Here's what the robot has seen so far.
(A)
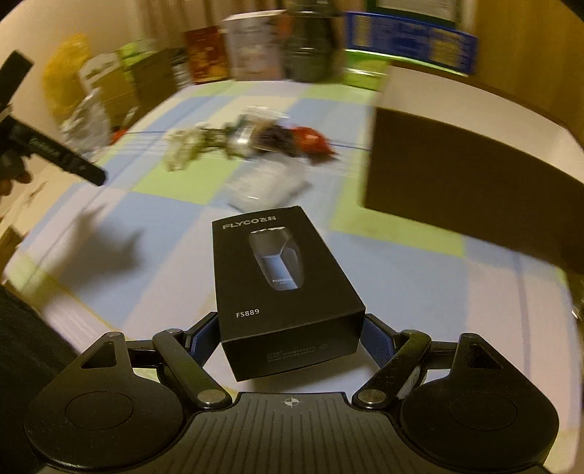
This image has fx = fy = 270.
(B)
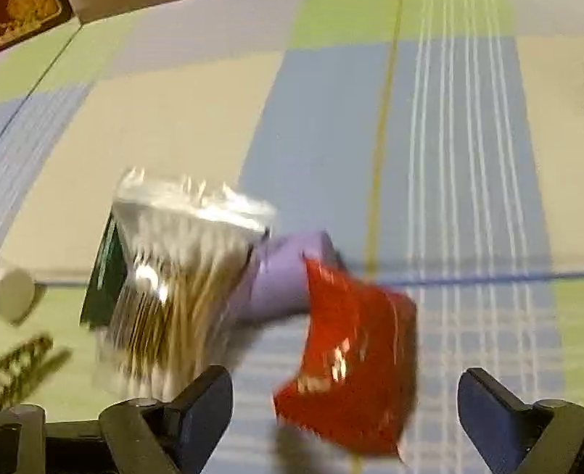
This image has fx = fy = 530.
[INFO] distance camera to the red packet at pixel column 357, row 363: 14.2 centimeters.
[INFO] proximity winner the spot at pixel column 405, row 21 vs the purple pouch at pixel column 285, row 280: The purple pouch at pixel column 285, row 280.
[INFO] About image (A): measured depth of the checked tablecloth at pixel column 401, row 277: 22.5 centimeters.
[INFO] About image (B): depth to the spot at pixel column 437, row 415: 17.2 centimeters.
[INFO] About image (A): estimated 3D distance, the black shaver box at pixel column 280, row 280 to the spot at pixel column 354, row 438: 8.8 centimeters.
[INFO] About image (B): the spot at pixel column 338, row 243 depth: 22.7 centimeters.
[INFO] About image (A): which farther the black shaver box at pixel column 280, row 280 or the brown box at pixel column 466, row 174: The brown box.
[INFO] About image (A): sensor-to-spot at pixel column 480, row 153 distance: 17.2 centimeters.
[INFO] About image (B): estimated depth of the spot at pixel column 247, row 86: 30.9 centimeters.
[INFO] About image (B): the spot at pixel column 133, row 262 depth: 19.7 centimeters.
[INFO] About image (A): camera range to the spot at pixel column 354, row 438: 4.4 centimeters.
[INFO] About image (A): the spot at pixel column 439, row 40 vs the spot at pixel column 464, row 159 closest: The spot at pixel column 464, row 159.
